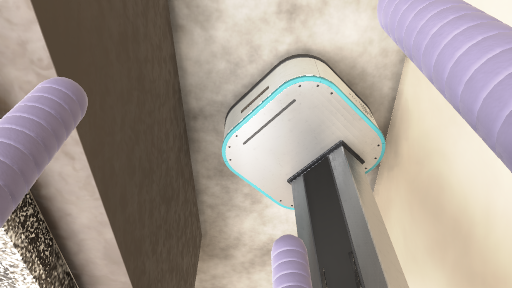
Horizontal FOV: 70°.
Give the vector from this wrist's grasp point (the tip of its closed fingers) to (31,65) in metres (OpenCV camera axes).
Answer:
(-0.332, -0.111, 0.400)

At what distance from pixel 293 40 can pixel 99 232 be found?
3.067 feet

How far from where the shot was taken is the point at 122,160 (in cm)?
81.2

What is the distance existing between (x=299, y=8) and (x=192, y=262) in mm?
1176

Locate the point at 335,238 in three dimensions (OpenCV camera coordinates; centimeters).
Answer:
(22.7, 26.9, 103.4)

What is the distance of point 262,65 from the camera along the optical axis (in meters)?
1.394

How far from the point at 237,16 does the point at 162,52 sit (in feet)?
1.002

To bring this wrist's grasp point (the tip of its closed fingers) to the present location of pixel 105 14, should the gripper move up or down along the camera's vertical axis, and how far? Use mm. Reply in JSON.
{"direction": "up", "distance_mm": 254}

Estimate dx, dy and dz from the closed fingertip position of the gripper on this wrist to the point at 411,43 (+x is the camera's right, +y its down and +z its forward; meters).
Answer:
(0.038, -0.017, -0.056)

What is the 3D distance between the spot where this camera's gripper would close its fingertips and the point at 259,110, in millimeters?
1077

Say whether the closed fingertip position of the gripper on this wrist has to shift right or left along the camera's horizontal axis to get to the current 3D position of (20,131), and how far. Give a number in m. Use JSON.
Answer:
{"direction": "left", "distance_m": 0.060}

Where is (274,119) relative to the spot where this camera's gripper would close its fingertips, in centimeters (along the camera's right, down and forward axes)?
(6.5, -7.7, 109.1)

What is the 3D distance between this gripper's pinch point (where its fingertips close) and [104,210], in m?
0.663

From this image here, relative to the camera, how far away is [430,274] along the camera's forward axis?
1201 mm

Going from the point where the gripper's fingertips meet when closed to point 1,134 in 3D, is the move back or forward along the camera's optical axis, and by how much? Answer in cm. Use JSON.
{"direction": "back", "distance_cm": 4.8}

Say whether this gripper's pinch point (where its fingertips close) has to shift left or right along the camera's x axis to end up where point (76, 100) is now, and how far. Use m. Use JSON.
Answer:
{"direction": "left", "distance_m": 0.057}

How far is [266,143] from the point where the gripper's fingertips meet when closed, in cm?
114.9

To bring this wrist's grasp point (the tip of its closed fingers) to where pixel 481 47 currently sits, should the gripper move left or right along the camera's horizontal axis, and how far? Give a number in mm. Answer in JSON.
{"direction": "right", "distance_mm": 41}

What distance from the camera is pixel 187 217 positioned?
1556 mm

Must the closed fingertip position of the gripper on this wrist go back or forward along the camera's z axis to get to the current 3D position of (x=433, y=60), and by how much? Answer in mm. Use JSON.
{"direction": "back", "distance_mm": 67}
